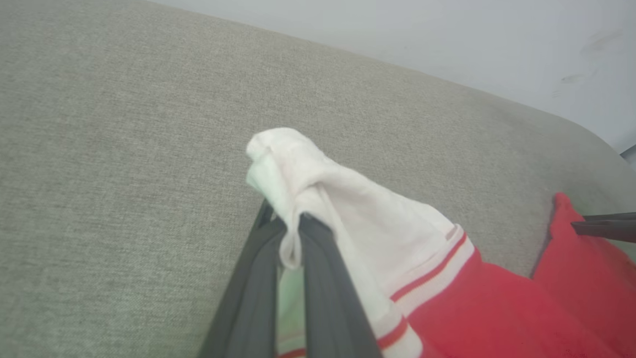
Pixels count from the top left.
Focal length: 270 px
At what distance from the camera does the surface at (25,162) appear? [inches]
5.3 inches
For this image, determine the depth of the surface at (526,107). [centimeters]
45.7 centimeters
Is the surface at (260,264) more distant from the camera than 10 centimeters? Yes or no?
no
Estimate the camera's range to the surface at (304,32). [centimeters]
50.4 centimeters
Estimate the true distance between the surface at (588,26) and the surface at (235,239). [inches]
31.7 inches
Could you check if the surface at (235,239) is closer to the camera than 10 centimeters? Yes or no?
no
